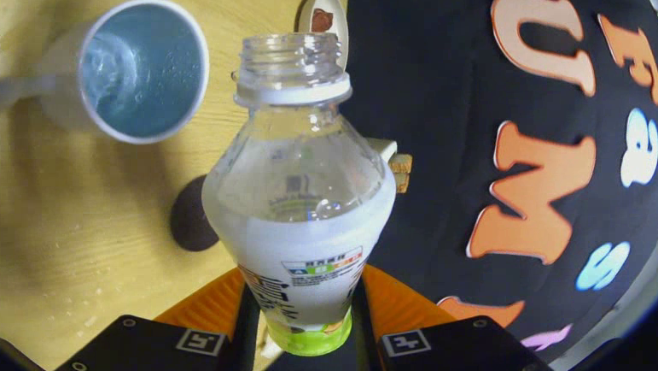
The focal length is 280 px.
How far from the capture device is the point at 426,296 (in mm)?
642

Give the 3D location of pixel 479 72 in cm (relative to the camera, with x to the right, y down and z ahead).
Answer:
(35.6, -28.4, 53.1)

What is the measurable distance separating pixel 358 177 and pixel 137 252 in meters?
0.27

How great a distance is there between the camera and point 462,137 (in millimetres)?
565

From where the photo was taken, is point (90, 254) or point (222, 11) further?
point (222, 11)

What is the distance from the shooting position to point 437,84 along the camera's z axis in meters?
0.57

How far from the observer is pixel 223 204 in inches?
3.02

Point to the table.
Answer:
(37, 241)

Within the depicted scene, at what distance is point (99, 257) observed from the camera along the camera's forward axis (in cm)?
18.4

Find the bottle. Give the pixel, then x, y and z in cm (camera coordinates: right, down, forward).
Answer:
(299, 190), at (-0.8, 0.1, 7.3)

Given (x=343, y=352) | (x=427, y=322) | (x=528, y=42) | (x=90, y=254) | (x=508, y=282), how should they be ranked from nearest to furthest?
(x=427, y=322), (x=90, y=254), (x=528, y=42), (x=508, y=282), (x=343, y=352)

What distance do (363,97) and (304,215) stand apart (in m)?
0.62

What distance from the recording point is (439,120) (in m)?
0.58

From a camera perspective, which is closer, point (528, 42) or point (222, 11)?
point (222, 11)

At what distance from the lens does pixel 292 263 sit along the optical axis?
0.255ft

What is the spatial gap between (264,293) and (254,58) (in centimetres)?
9.4

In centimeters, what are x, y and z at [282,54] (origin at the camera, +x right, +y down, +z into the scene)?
(-1.1, -3.7, 6.2)

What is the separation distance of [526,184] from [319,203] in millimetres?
639

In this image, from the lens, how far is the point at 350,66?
63.6 centimetres

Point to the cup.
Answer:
(143, 70)
